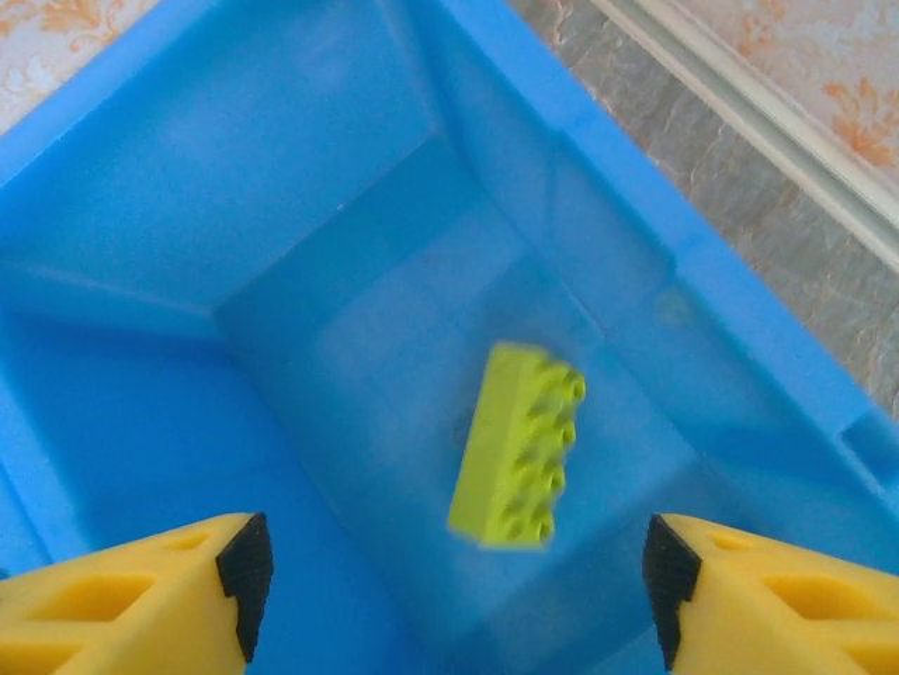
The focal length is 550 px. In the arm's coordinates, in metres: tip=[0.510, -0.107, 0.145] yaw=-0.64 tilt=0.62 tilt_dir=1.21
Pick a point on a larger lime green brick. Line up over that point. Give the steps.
Larger lime green brick: pixel (510, 484)
Spot straight below the gripper: (508, 478)
Gap right in the image ~ 0.000 m
Gap up in the image ~ -0.002 m
Image right, in the arm's axes = (cos(yaw), sin(yaw)) = (cos(-0.64), sin(-0.64)) = (0.802, -0.597)
Image up, in the arm's axes = (-sin(yaw), cos(yaw)) = (0.597, 0.802)
Move = gap right * image right + gap up * image up = 0.000 * (0.802, -0.597) + (-0.002) * (0.597, 0.802) = (-0.001, -0.002) m
Goal = tip + move = (0.510, -0.107) + (-0.001, -0.002) = (0.509, -0.109) m
Distance to move = sqrt((-0.001)**2 + (-0.002)**2) = 0.002 m
Lined up to begin with (within 0.02 m)? 0.002 < 0.02, so yes
